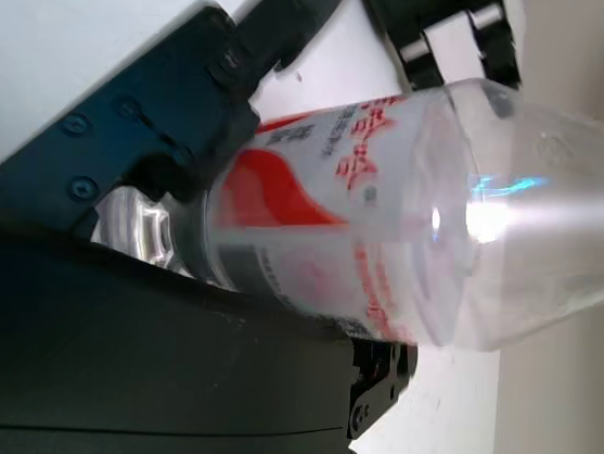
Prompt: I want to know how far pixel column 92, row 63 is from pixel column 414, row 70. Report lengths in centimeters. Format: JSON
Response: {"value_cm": 25.0}

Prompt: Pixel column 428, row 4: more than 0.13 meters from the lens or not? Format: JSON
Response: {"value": true}

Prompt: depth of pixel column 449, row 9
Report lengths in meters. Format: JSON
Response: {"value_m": 0.291}

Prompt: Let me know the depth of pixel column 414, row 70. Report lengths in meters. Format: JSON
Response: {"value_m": 0.327}

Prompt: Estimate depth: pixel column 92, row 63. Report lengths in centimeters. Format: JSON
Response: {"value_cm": 14.5}

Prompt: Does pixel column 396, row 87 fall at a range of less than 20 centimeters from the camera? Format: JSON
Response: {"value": false}

